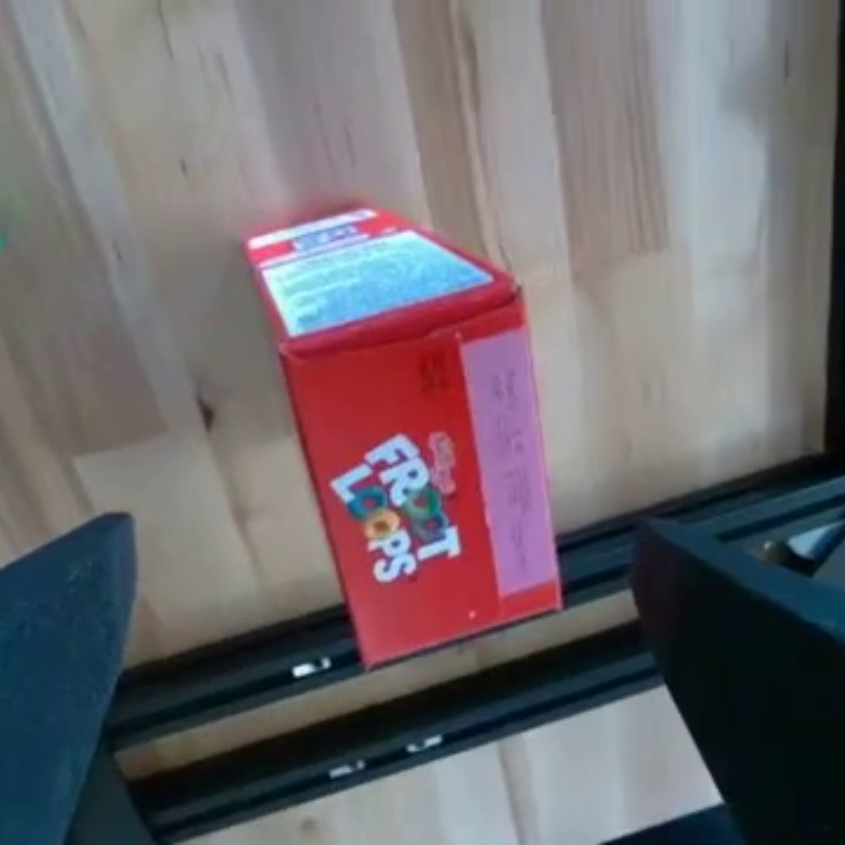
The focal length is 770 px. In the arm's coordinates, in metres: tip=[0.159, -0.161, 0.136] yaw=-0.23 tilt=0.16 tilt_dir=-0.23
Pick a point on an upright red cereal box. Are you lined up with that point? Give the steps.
Upright red cereal box: pixel (411, 447)
Going straight down, the gripper lands at: (358, 481)
Offset right in the picture ≈ 0.010 m
Offset up in the picture ≈ 0.005 m
Picture right, in the arm's axes = (cos(yaw), sin(yaw)) = (cos(-0.23), sin(-0.23)) = (0.974, -0.228)
Picture up, in the arm's axes = (-sin(yaw), cos(yaw)) = (0.228, 0.974)
Move = offset right × picture right + offset up × picture up = 0.010 × (0.974, -0.228) + 0.005 × (0.228, 0.974) = (0.011, 0.003) m
Goal = tip + move = (0.159, -0.161) + (0.011, 0.003) = (0.170, -0.158) m
Length of the move = √(0.011² + 0.003²) = 0.011 m
Lined up (within 0.02 m)? 0.011 < 0.02, so yes
